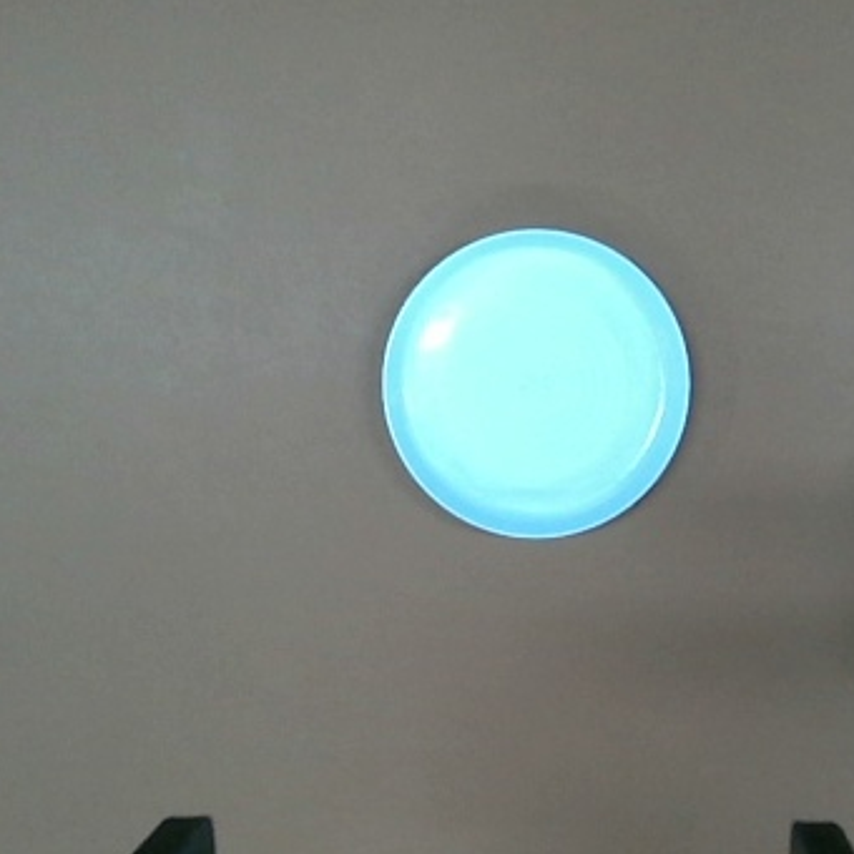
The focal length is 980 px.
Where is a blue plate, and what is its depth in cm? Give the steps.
Position in the image: (536, 370)
Opposite edges: (537, 229), (537, 536)
Apparent span = 536 - 229 = 307 px
True span ~ 18.5 cm
Depth = focal length * true span / apparent span = 980 * 18.5 / 307 = 59.1 cm
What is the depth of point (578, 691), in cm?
63.5
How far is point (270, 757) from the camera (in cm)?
63.3
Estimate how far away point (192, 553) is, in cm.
61.3
